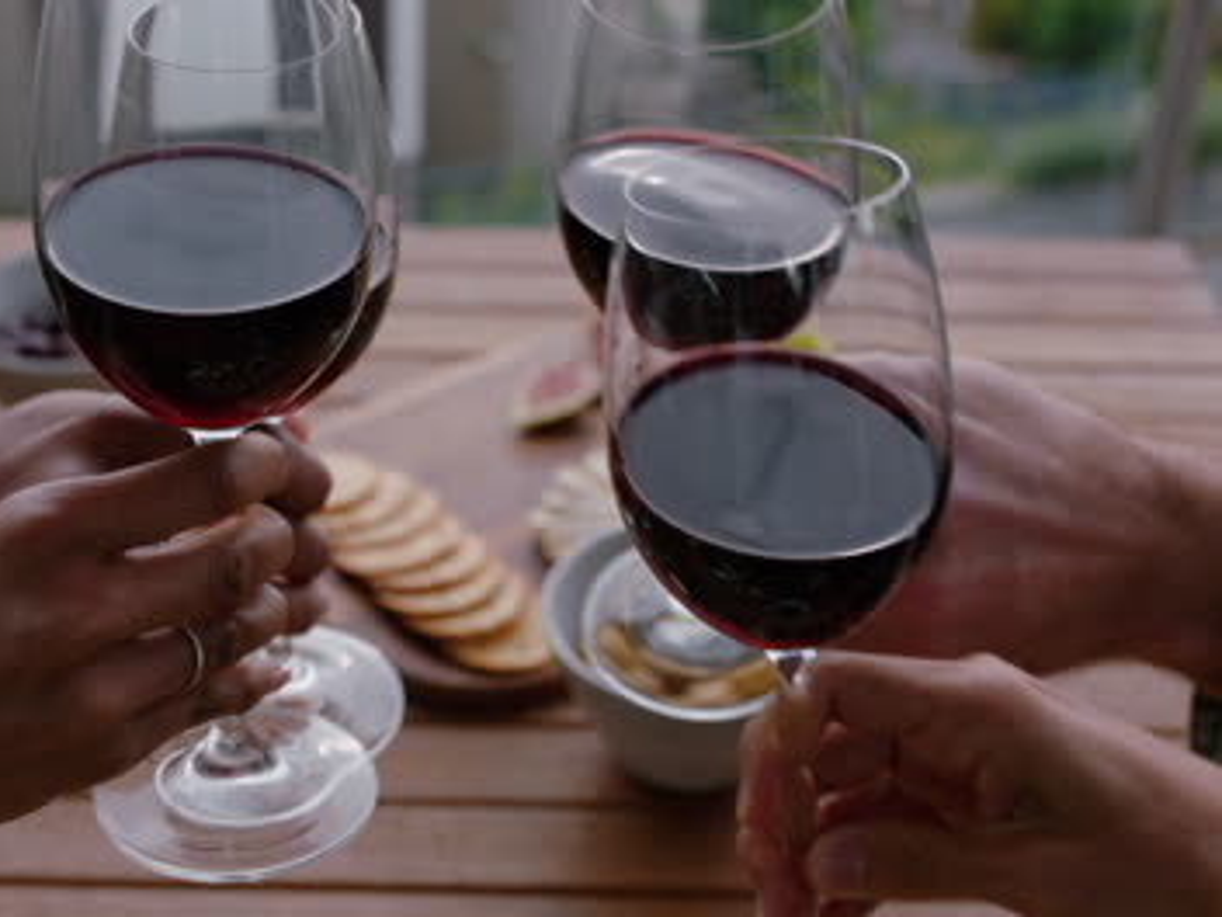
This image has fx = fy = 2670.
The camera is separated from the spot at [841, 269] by 27.1 inches.
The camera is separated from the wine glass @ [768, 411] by 27.6 inches.
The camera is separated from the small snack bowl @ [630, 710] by 32.8 inches.
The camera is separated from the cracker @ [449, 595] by 36.7 inches.
